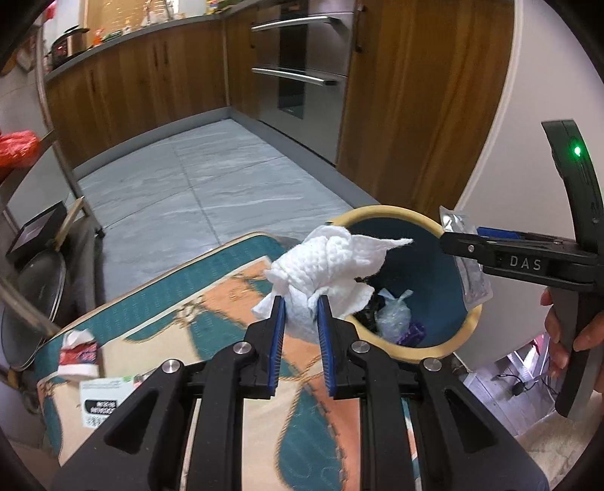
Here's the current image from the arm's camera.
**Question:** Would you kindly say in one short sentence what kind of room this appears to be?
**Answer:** It appears to be a kitchen with wooden cabinets and a grey tiled floor.

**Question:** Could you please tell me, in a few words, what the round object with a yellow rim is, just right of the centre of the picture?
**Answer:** A round bin

**Question:** Say the depth of the bin at [466, 324]. No need to be exact. Reply in plain English.
**Answer:** By my estimate, the bin at [466, 324] is 237 millimetres from the camera.

**Question:** Compute the depth of the point at [211, 145] in camera coordinates. No need to be exact. Reply in plain English.
**Answer:** From the lens, the point at [211, 145] is about 1105 millimetres away.

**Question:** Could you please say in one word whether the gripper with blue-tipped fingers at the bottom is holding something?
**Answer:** Yes

**Question:** Now find how far the point at [173, 127] is from the bin at [466, 324]. No need to be exact. Reply in plain English.
**Answer:** The 3D distance between the bin at [466, 324] and the point at [173, 127] comes to 1673 millimetres.

